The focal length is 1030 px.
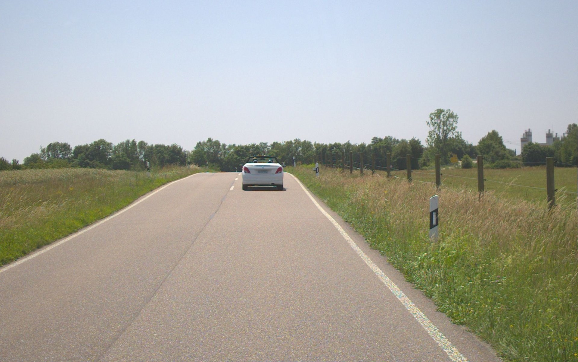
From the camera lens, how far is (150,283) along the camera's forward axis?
41.3 feet

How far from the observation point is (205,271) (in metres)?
13.8

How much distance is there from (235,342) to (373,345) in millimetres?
1135

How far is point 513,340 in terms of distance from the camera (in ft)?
26.4

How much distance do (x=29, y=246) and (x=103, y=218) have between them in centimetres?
786

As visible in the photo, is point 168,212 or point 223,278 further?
point 168,212

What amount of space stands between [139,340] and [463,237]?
19.3 feet

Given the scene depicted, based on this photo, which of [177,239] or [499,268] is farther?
[177,239]

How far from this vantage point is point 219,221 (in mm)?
23426

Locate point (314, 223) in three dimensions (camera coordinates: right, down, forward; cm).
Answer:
(60, 101, 2272)

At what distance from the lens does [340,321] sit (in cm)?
961

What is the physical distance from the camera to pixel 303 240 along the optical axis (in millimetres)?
18682

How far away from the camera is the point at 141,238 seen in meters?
19.7

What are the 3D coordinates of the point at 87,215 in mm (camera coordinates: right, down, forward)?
(-4789, 901, 24748)

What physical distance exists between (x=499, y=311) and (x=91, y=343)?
349cm

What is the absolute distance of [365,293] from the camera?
38.1 feet

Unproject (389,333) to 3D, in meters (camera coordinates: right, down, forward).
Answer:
(0.89, 1.36, 9.02)

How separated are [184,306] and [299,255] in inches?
216

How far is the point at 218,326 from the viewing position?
9264 mm

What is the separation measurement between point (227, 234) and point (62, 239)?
11.0 ft

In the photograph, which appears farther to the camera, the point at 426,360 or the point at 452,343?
the point at 452,343

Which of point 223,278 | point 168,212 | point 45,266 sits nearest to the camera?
point 223,278

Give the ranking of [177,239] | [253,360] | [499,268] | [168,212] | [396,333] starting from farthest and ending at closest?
[168,212], [177,239], [499,268], [396,333], [253,360]
